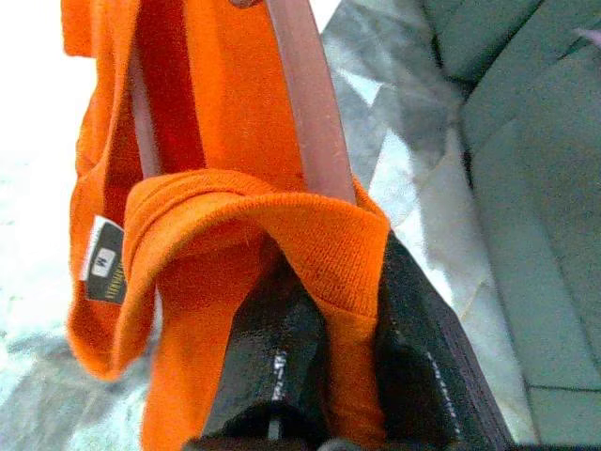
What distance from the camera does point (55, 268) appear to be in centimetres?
65.3

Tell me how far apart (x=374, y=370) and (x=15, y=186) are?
0.827 meters

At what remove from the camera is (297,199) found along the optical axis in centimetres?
5.8

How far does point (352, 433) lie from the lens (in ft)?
0.198

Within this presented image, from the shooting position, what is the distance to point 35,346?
0.597 metres

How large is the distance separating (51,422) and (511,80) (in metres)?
1.092

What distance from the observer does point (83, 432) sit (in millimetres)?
572

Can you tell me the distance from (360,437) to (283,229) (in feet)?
0.116

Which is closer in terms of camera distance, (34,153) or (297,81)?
(297,81)

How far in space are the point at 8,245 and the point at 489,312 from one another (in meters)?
0.987

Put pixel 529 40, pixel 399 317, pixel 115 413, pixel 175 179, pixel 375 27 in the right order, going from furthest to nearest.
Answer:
pixel 375 27 > pixel 529 40 > pixel 115 413 > pixel 175 179 > pixel 399 317

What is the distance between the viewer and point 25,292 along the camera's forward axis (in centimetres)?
62.4

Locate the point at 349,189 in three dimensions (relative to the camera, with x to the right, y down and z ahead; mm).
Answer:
(9, -6, 67)

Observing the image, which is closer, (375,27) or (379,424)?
(379,424)

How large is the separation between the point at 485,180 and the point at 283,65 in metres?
0.952

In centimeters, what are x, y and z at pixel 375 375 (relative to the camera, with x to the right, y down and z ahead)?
(1.2, 2.4, 6.1)

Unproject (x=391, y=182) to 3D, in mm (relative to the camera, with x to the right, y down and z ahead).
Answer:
(224, -97, 937)

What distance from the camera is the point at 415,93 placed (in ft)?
3.547

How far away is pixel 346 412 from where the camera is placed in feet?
0.200

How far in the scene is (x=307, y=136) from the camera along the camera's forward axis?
6.8cm

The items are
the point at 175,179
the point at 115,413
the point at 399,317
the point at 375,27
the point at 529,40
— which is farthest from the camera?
the point at 375,27

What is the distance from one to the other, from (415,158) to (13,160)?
34.80 inches

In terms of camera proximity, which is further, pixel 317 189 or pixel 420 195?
pixel 420 195
